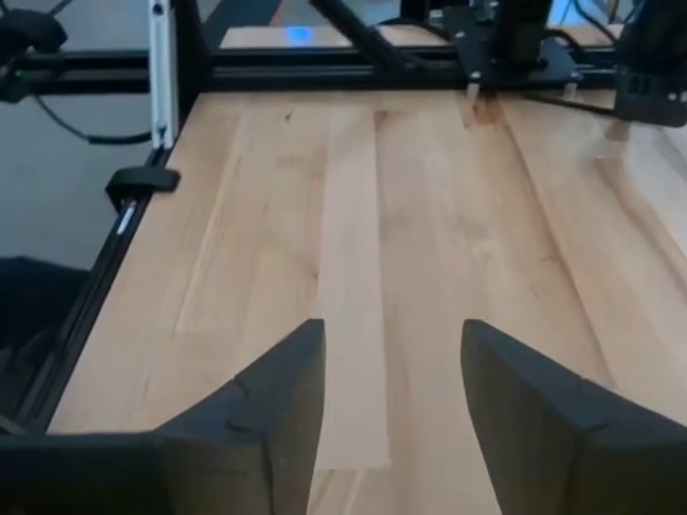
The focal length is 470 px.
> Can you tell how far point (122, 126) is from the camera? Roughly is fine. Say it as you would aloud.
Forty-nine centimetres
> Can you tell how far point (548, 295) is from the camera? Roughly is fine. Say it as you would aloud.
Thirty-two centimetres
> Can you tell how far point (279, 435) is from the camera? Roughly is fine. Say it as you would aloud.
Six centimetres
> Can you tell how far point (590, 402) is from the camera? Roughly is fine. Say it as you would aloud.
Seven centimetres
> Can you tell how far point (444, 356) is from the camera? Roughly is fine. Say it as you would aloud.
Twenty-nine centimetres
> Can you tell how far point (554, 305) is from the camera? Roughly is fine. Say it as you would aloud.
Thirty-one centimetres
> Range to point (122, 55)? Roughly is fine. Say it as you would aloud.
Fifty-four centimetres
